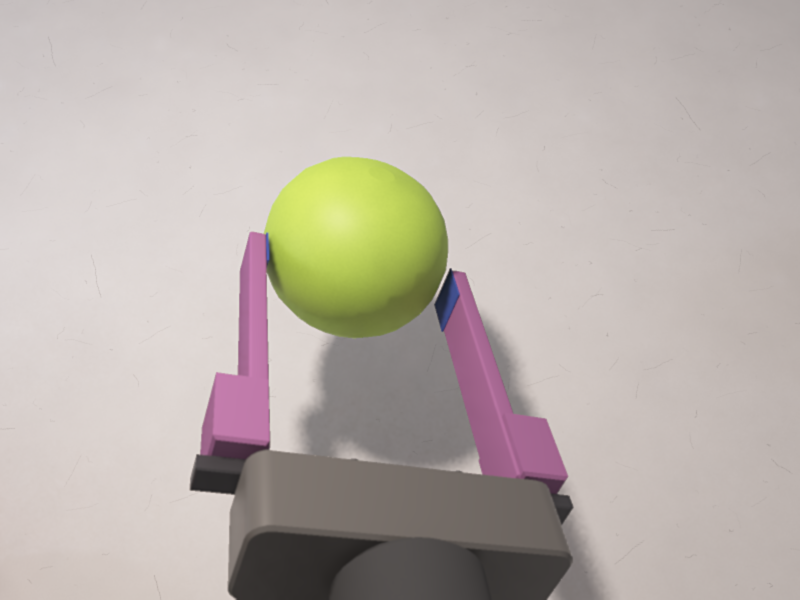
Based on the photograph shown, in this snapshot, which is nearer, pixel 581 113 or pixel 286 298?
pixel 286 298

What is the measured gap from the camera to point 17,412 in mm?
450

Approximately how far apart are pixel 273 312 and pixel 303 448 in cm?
8.6

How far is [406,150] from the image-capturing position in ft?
1.79

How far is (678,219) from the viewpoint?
520 mm

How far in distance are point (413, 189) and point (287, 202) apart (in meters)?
0.05

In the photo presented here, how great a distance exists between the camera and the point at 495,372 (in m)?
0.32

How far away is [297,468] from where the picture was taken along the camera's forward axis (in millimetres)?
237

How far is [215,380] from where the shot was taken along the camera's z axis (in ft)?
0.86

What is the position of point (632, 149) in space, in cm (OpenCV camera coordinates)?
(15.3, -9.9, 54.9)

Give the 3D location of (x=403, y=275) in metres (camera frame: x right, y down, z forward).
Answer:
(0.001, -0.010, 0.333)

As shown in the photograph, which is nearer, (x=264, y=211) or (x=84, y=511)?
(x=84, y=511)

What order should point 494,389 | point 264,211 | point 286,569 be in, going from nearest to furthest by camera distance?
point 286,569 → point 494,389 → point 264,211

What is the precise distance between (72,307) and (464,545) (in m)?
0.33

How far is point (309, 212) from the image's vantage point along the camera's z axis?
1.085 feet

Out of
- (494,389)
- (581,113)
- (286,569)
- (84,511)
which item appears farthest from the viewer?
(581,113)

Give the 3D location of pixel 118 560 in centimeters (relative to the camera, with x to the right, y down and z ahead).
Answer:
(-13.8, 12.8, 41.1)

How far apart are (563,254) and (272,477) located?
0.32 meters

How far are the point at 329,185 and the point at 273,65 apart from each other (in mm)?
284

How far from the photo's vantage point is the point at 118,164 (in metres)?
0.54

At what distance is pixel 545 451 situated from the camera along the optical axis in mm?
285

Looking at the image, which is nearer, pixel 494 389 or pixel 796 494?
pixel 494 389

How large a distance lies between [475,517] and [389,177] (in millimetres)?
155
